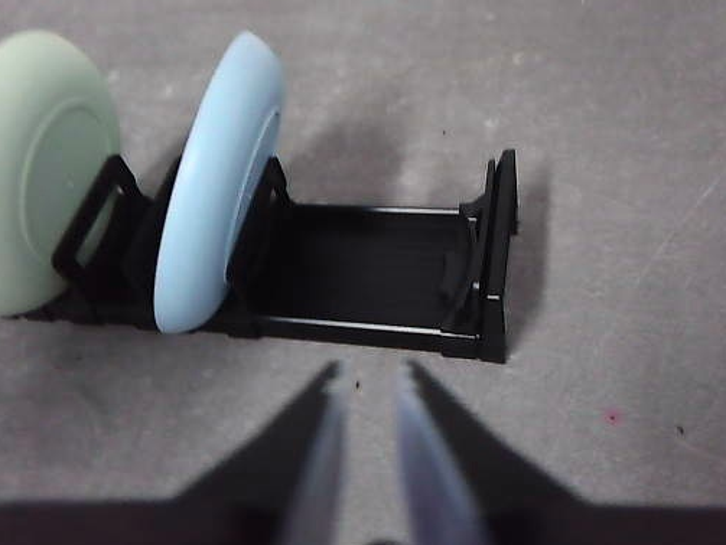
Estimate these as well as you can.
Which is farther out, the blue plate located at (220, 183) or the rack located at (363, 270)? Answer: The rack.
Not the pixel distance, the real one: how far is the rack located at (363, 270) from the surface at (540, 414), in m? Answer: 0.162 m.
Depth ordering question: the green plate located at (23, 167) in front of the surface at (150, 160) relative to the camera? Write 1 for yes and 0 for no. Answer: 1
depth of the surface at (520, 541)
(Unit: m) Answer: 0.063 m.
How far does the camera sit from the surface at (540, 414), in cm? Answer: 40.0 cm.
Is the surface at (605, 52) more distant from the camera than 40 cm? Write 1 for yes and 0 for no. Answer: 1
